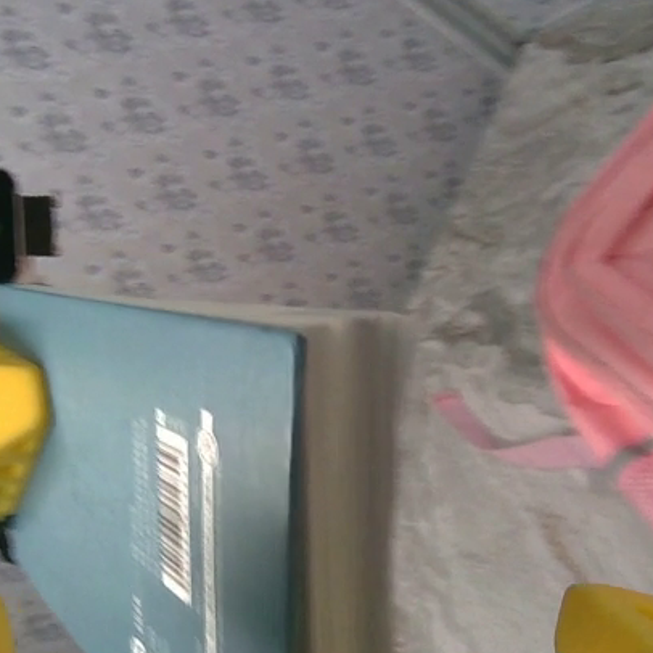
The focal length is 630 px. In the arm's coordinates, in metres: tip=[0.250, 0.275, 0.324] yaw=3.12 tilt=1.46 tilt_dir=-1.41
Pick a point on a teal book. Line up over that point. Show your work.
Teal book: at (163, 510)
Spot straight below the gripper: (284, 619)
Gap right in the picture ≈ -0.012 m
Gap up in the picture ≈ 0.022 m
Picture right, in the arm's axes = (cos(yaw), sin(yaw)) = (cos(3.12), sin(3.12)) = (-1.000, 0.022)
Picture up, in the arm's axes = (-sin(yaw), cos(yaw)) = (-0.022, -1.000)
Move = gap right · picture right + gap up · picture up = -0.012 · (-1.000, 0.022) + 0.022 · (-0.022, -1.000) = (0.012, -0.022) m
Goal = tip + move = (0.250, 0.275) + (0.012, -0.022) = (0.262, 0.253) m
Length of the move = √(0.012² + (-0.022)²) = 0.025 m
Lined up before the move (within 0.02 m)? 0.025 ≥ 0.02, so no
